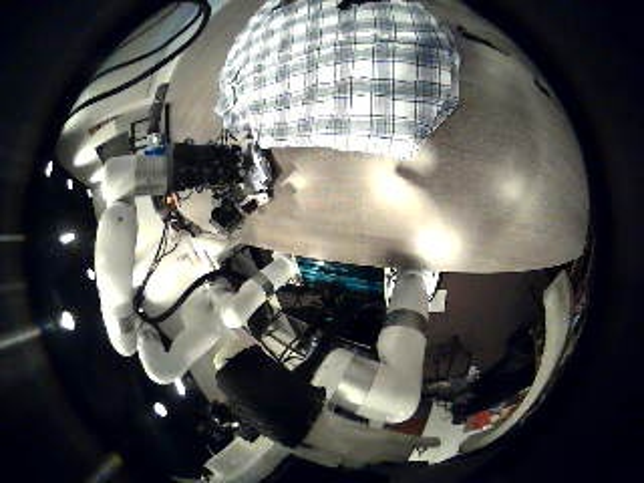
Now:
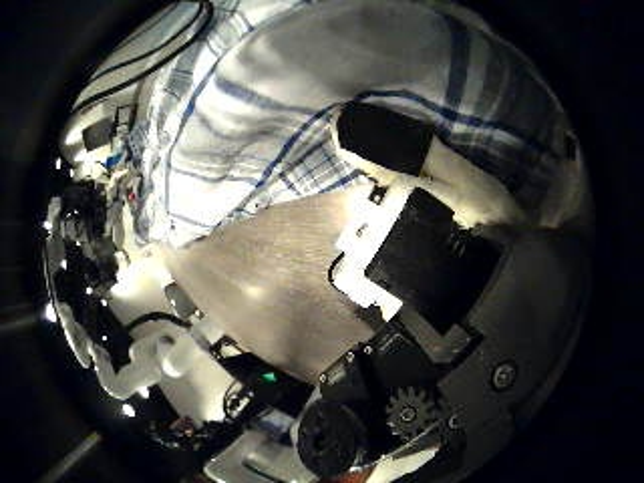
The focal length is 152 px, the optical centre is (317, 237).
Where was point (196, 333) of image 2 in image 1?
[260, 277]
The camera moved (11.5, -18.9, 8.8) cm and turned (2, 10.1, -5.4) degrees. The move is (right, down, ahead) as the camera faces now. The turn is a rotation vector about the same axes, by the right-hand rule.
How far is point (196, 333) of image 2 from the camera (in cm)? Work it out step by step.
Same point in image 1: (260, 277)
Lens distortion: too large to triangulate
Estimated depth ≈ 36.9 cm
